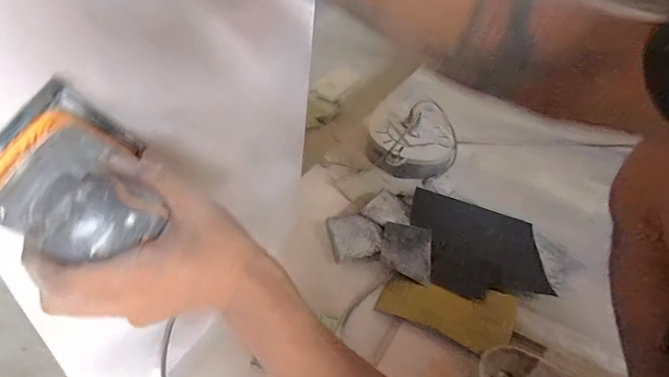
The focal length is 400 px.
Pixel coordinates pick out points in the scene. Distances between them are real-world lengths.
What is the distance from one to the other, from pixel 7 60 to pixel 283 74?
374 mm

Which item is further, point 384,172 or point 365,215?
point 384,172

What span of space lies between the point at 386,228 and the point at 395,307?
179 mm

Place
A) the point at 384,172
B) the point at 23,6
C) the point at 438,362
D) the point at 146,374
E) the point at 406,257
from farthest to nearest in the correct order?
the point at 384,172, the point at 406,257, the point at 438,362, the point at 146,374, the point at 23,6

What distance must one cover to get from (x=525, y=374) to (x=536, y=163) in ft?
2.112

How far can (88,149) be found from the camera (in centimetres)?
26.6

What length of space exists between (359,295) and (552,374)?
1.000 feet

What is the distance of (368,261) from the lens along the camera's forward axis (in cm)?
78.6

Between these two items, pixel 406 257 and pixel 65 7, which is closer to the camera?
pixel 65 7

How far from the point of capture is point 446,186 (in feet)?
3.303

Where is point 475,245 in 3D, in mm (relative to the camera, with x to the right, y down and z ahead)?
(292, 117, 855)

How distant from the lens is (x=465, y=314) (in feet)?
2.343

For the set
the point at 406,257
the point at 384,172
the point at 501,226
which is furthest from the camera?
the point at 384,172

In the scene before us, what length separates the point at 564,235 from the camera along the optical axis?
0.895 metres

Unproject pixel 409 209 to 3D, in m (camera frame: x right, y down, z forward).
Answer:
(0.165, 0.046, 0.902)

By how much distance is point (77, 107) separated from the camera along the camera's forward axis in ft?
0.961

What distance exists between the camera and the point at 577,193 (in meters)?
1.063

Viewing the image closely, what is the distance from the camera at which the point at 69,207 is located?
0.236 m

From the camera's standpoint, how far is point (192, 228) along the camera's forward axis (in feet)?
0.908

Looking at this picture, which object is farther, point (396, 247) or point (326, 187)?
point (326, 187)

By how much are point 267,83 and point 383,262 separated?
1.373ft

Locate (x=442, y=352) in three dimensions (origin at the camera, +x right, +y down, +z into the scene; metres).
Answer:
(0.174, 0.265, 0.670)

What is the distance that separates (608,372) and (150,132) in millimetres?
793
